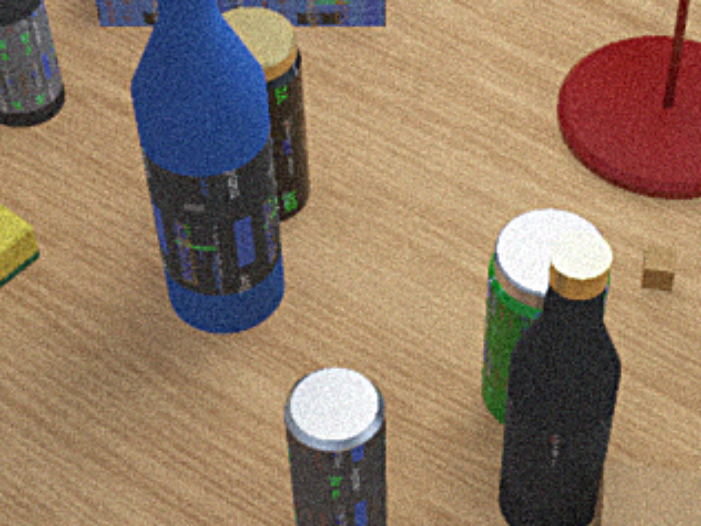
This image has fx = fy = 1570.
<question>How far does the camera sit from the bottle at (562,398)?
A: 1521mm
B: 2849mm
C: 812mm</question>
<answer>C</answer>
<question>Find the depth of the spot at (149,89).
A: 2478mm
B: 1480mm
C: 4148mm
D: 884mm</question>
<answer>D</answer>
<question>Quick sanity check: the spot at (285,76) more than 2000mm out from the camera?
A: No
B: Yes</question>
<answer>A</answer>
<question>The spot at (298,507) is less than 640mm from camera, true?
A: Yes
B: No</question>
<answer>B</answer>
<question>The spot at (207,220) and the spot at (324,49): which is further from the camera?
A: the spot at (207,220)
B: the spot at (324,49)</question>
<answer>B</answer>
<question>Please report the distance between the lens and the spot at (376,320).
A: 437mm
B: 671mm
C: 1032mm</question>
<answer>C</answer>
